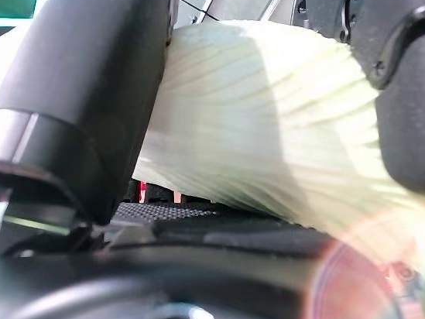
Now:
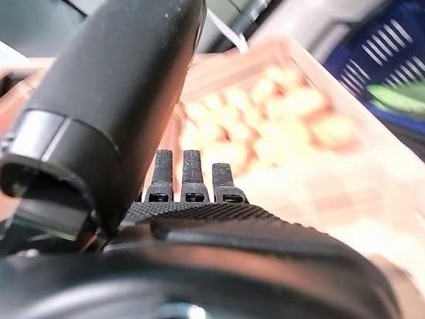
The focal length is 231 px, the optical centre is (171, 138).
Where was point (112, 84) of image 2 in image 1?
moved
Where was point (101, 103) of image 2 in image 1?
moved
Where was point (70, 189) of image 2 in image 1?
on the gripper
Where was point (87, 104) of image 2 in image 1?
moved
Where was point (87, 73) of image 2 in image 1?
moved
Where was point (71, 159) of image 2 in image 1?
on the gripper
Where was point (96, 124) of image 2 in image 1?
moved
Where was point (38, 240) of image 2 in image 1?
on the gripper
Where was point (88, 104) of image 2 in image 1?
moved
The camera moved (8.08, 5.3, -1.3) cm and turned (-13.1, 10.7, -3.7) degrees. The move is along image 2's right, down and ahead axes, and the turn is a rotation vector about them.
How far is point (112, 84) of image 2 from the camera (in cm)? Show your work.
Match in image 1: it moved, so can't triangulate
Depth ≈ 5.9 cm
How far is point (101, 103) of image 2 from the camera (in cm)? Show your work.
Match in image 1: it moved, so can't triangulate
Depth ≈ 5.6 cm
